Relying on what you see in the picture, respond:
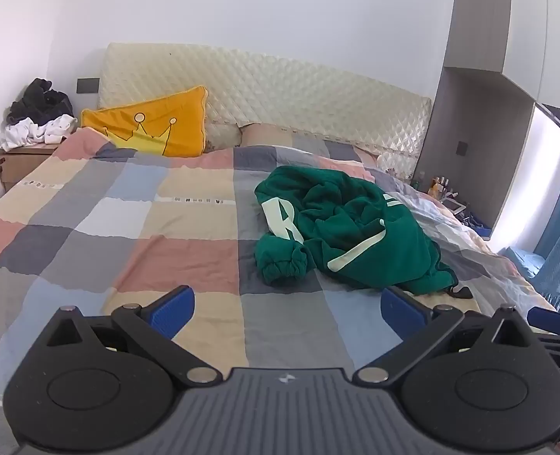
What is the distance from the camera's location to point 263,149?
1.141 meters

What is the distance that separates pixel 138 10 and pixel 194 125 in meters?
0.783

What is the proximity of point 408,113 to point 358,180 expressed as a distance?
945 millimetres

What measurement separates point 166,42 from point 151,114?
0.441m

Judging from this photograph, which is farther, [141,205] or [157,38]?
[157,38]

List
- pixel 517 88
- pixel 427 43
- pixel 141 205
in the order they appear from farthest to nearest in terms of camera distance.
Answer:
pixel 427 43
pixel 517 88
pixel 141 205

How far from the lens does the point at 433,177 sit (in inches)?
65.13

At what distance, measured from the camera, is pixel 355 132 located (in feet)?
4.727

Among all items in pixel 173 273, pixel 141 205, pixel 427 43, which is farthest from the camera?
pixel 427 43

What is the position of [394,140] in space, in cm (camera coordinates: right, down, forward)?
(63.5, -48.5, 148.1)

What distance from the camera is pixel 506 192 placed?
4.161 feet

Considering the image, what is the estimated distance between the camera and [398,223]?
1.923ft

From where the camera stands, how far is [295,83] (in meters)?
1.313

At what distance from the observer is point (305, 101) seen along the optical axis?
1352 mm

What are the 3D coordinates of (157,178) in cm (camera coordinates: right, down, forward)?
(-40.6, -15.9, 89.7)

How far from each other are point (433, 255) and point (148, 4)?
1685 mm

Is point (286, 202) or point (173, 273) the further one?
point (286, 202)

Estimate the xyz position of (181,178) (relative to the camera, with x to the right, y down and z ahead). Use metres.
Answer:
(-0.330, -0.163, 0.933)

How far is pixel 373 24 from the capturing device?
4.095ft

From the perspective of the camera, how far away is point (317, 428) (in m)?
0.045

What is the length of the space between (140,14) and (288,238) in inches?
56.42

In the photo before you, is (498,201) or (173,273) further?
(498,201)

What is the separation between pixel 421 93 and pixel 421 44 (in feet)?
1.024
